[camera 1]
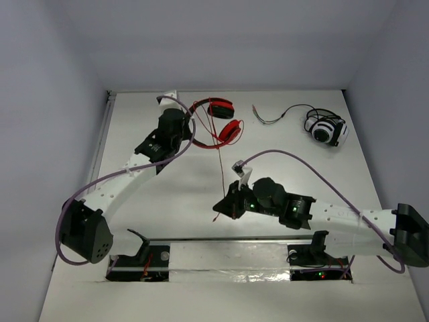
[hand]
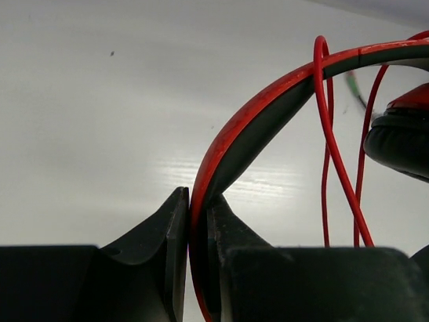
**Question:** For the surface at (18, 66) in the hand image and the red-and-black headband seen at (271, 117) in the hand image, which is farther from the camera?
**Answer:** The surface at (18, 66) in the hand image

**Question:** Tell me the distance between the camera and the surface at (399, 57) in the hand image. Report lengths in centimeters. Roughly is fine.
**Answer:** Approx. 11 cm

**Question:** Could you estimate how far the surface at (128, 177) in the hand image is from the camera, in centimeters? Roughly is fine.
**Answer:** Approx. 35 cm

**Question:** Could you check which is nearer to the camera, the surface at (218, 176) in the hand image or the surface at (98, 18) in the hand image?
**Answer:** The surface at (218, 176) in the hand image

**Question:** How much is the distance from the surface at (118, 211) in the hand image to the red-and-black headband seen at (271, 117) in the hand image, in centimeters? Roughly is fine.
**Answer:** Approx. 27 cm

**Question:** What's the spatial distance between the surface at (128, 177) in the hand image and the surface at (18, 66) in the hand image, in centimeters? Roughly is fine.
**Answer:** Approx. 18 cm

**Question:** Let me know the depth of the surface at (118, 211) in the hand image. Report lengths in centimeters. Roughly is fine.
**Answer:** Approx. 34 cm

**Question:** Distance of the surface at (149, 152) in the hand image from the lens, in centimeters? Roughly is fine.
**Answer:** Approx. 37 cm

